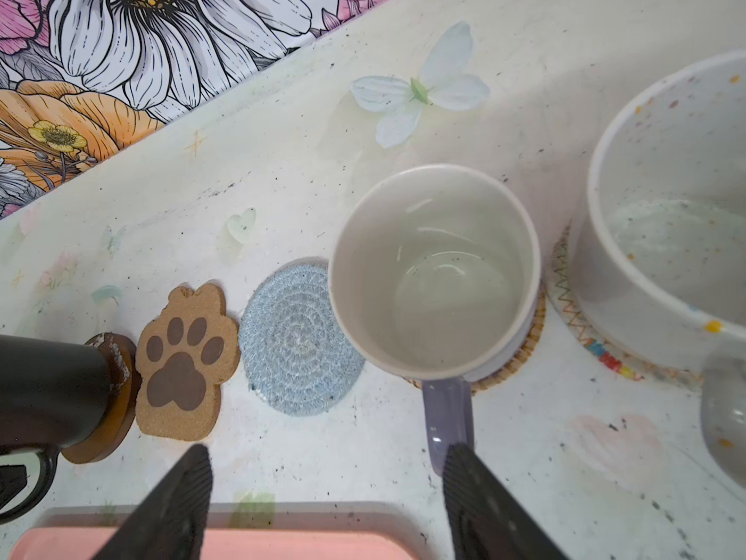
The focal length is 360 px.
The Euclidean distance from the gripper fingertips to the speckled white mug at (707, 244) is 0.204 m.
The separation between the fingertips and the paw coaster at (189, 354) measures 0.240 m.
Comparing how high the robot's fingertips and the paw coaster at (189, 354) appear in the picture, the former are lower.
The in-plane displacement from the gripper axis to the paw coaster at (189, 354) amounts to 0.119 m to the left and 0.118 m down.
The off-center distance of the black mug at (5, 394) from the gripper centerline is 0.224 m to the left.
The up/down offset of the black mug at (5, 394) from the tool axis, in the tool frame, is 0.102 m down.
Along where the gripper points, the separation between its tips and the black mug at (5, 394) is 0.116 m.
